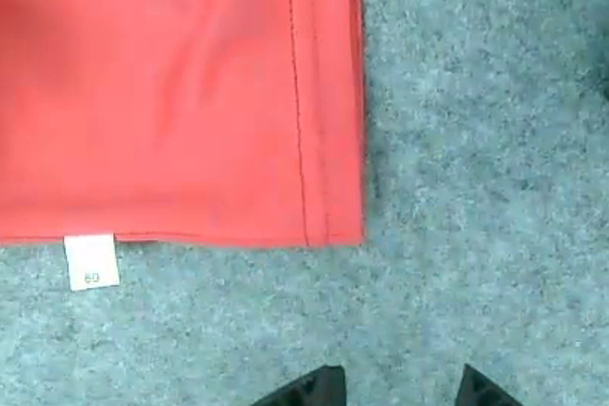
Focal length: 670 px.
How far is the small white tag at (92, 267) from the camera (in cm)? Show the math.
Real size ≈ 1.7 cm
Edges: (88, 236), (95, 288)
Size in pixels = √((95 − 88)² + (288 − 236)²) = 52 px
Distance from the camera = focal length × real size / size in pixels = 670 × 1.7 / 52 = 21.9 cm
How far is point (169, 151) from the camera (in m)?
0.211
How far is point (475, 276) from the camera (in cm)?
22.5
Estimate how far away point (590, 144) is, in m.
0.215
